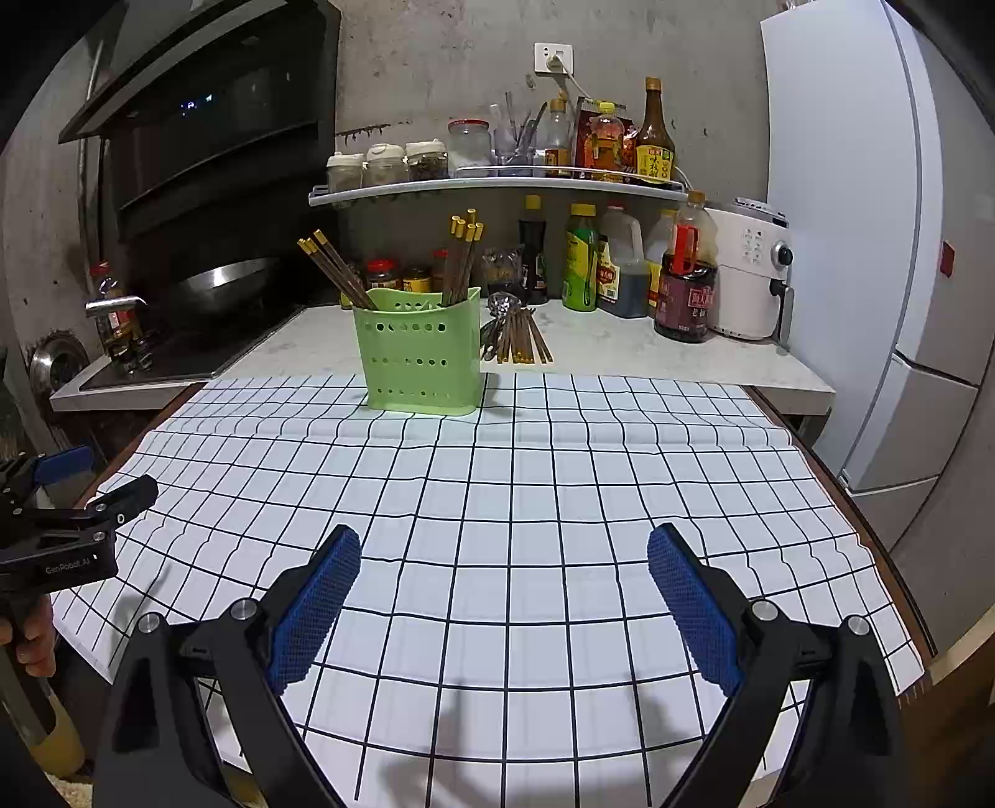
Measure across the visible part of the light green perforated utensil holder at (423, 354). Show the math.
True size ≈ 13.9 cm
Edges: (359, 352), (480, 352)
Apparent size = 480 - 359 = 121 px
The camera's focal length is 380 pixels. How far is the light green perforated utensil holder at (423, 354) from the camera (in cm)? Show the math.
Depth = focal length · true size / apparent size = 380 · 13.9 / 121 = 43.7 cm
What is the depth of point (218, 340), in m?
0.684
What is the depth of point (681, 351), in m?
0.633
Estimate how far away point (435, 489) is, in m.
0.338
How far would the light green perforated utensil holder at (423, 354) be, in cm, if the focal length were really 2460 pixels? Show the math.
Depth = focal length · true size / apparent size = 2460 · 13.9 / 121 = 282.6 cm
